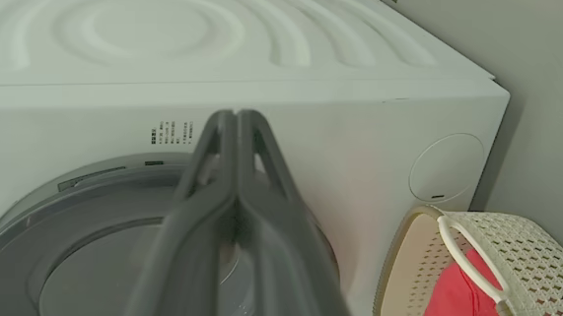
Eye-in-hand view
How much more depth does the spot at <138, 7> have than the spot at <560, 296> (cm)? Tell me briefly.
=> Roughly 21.2 centimeters.
How much more depth does the spot at <349, 244> have than the spot at <148, 175> (cm)? Tell me briefly.
=> Roughly 14.3 centimeters.
Estimate depth: the spot at <336, 125>. Report lengths in cm. Answer in a sentence.
=> The depth is 55.5 centimeters.
How far is the spot at <148, 175> located from the spot at <349, 244> (cm)? Tell me briefly.
=> approx 28.5 centimeters
What distance separates the spot at <357, 198> from the camera (cm)? Tell me briefly.
=> Looks like 61.8 centimeters.
Tell me how far into the scene the spot at <283, 82> sits, measured from the camera. Report lengths in cm. Answer in a sentence.
=> Its depth is about 57.5 centimeters.
